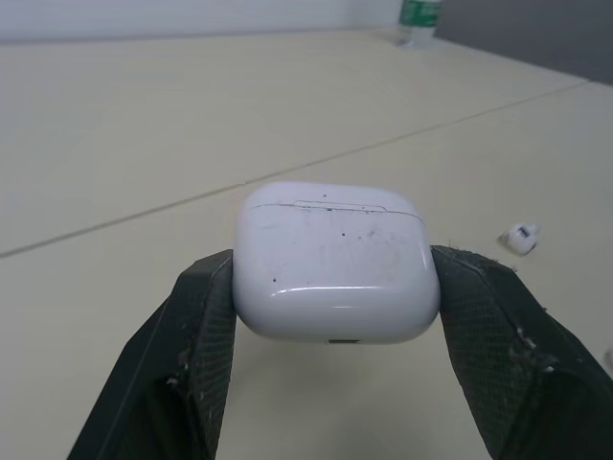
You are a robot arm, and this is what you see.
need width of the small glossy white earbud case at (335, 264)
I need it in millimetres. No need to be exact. 48
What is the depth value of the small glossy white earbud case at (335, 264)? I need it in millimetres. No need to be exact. 86
